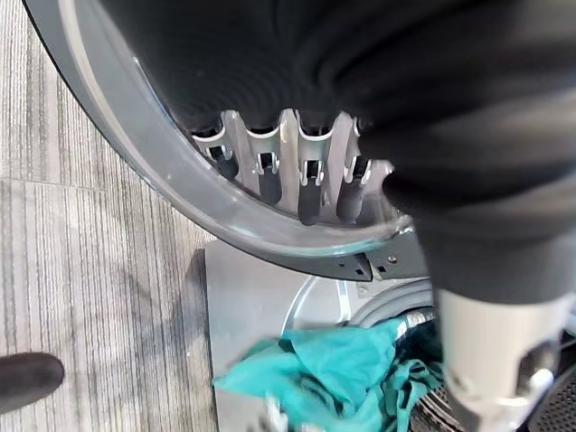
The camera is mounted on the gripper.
Question: closest to cam between point (495, 357) and point (63, 231)?
1. point (495, 357)
2. point (63, 231)
Answer: 1.

Question: Guess how far point (203, 128) is from the lens.
1. 11.9 cm
2. 2.7 cm
3. 1.3 cm
4. 5.7 cm
Answer: 1.

Question: In this image, which is closer: point (511, 394) or point (61, 267)?
1. point (61, 267)
2. point (511, 394)
Answer: 2.

Question: Is the separation between point (278, 141) and the camera under 20 cm?
1. Yes
2. No
Answer: 1.

Question: the depth at point (107, 331)?
1. 48.7 cm
2. 23.8 cm
3. 11.6 cm
4. 5.7 cm
Answer: 1.

